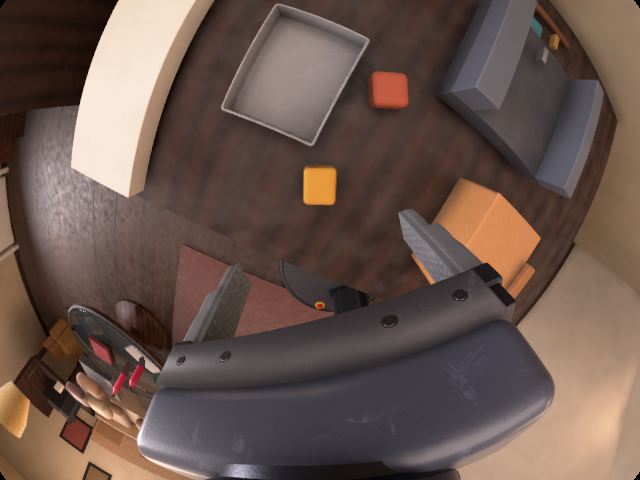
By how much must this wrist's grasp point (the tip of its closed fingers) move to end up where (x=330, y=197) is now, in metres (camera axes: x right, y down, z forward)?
(0.013, -0.060, 0.135)

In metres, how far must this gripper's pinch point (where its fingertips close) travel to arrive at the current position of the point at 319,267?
0.217

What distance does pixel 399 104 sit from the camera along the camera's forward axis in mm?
238

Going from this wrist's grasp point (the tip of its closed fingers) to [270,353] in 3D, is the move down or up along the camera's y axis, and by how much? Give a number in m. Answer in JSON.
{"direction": "down", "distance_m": 0.024}

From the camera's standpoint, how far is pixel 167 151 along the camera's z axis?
0.282 meters

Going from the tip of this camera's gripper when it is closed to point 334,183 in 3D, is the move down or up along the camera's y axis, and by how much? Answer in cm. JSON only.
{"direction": "up", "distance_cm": 7.7}

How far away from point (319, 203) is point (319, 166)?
1.83 inches

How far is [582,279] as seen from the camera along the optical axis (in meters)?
1.227

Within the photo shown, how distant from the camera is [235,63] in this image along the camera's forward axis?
237mm

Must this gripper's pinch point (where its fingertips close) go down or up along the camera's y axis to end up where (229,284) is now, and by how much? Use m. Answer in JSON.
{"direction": "down", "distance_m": 0.020}

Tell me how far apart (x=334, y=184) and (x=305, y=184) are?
0.116 feet

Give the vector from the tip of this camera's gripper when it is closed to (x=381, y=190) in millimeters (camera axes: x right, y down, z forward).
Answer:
(85, -76, 162)

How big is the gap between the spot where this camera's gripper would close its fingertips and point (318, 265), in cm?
21.5

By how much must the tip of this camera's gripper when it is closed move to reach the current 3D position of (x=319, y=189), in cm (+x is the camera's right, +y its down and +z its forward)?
(-0.1, -6.9, 13.1)

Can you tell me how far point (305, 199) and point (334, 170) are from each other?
51 millimetres

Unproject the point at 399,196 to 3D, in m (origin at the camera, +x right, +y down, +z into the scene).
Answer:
(0.113, -0.062, 0.322)

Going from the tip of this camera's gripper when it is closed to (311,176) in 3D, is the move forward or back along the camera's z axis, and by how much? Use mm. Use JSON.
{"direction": "forward", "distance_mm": 123}

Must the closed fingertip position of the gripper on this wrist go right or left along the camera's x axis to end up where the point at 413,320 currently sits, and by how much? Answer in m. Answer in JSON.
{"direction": "right", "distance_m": 0.024}

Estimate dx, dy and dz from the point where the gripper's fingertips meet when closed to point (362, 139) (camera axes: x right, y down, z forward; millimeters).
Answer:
(55, -138, 132)

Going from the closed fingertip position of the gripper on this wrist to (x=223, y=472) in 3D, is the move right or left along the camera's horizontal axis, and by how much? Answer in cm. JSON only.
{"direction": "left", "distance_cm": 2.0}
